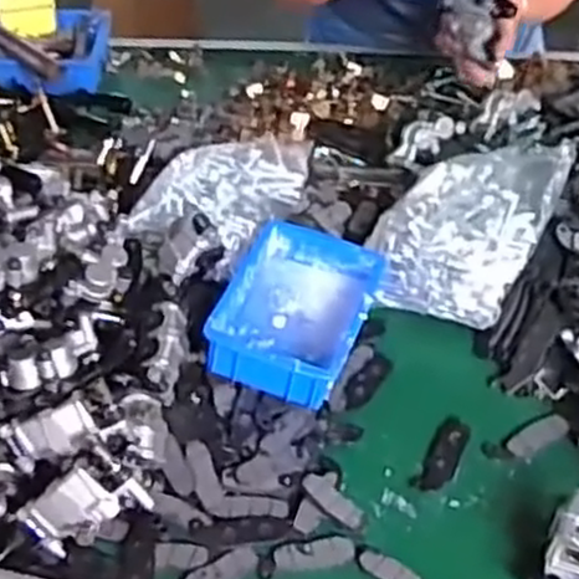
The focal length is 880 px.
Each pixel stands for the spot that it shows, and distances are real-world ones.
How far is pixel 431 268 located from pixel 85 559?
18.50 inches

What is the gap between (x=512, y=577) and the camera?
2.558 feet

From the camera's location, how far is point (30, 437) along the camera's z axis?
2.530 feet

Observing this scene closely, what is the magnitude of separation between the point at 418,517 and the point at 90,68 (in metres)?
0.791

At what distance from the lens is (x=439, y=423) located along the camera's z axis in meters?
0.895

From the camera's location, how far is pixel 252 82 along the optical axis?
4.110 ft

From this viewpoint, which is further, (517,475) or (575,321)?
(575,321)

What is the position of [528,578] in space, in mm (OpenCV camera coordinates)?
(209, 256, 776)

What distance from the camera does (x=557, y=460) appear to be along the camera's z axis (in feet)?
2.843

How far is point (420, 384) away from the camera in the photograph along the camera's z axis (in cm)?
92.8

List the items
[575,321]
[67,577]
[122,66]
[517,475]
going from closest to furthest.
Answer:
[67,577] → [517,475] → [575,321] → [122,66]

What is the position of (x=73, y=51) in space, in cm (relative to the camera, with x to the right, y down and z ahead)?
(-31.0, -33.5, 128.0)

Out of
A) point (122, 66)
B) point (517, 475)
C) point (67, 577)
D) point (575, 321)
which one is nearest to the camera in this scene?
point (67, 577)

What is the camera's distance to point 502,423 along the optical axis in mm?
891

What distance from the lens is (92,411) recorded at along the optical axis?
30.43 inches

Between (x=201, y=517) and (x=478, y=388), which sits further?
(x=478, y=388)

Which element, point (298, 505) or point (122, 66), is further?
point (122, 66)

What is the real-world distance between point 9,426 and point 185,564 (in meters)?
0.205

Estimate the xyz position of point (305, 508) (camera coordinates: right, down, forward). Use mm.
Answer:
(14, 208, 820)

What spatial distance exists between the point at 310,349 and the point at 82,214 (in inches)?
11.39

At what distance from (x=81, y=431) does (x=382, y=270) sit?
0.374 metres

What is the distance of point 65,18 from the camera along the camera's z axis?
130.8 cm

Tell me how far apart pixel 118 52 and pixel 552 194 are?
67.9 cm
